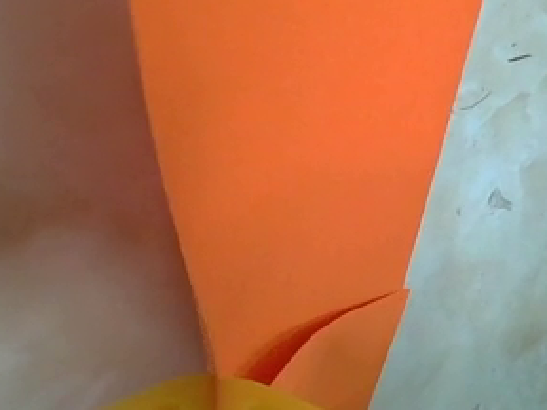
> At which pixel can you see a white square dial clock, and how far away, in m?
I don't see any white square dial clock in this image.
> Tell me the distance between the camera and the orange paper at pixel (299, 23).
Roughly 0.141 m.
